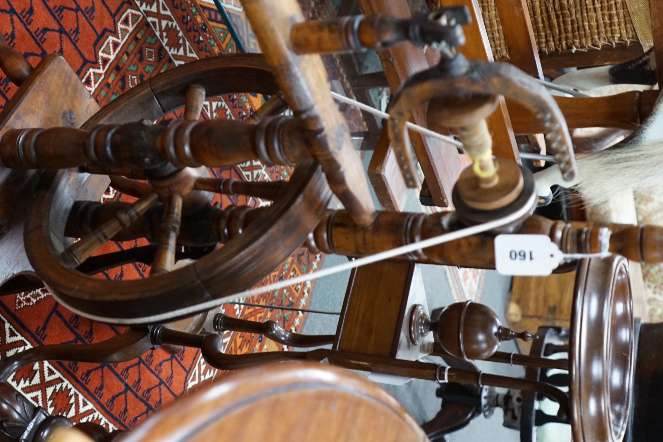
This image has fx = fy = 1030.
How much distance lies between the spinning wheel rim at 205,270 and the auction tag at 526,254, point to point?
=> approx. 31.8 centimeters
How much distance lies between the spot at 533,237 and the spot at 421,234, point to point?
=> approx. 11.4 centimeters
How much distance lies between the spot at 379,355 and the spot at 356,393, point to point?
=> approx. 48.8 centimeters
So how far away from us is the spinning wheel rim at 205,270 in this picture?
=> approx. 105.3 centimeters
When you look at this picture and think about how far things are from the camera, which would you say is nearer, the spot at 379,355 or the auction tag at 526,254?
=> the auction tag at 526,254
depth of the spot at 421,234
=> approx. 106.7 centimeters
